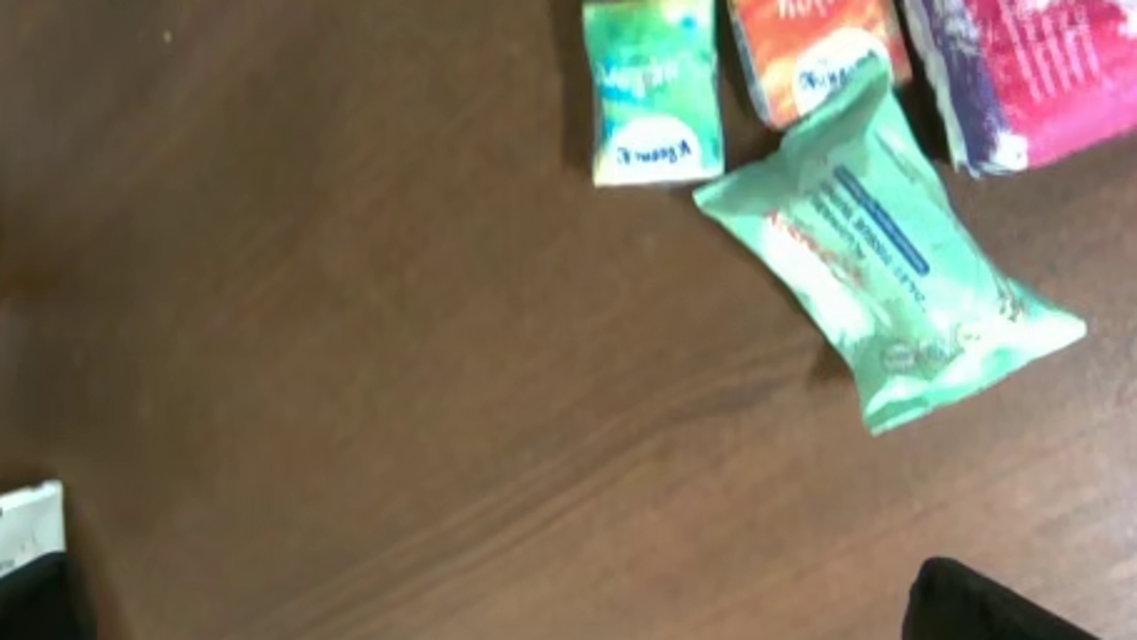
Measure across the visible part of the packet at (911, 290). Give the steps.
True span ≈ 11.9 cm
Endpoints: (790, 132), (984, 386)
Apparent span = sqrt((984 - 790)^2 + (386 - 132)^2) = 320 px
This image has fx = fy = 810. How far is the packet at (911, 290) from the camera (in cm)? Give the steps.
Distance = focal length * true span / apparent span = 810 * 11.9 / 320 = 30.1 cm
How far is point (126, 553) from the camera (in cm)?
46.7
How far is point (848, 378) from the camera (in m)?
0.335
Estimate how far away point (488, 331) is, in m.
0.385
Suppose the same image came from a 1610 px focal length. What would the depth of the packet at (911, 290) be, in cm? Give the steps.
Distance = focal length * true span / apparent span = 1610 * 11.9 / 320 = 59.9 cm
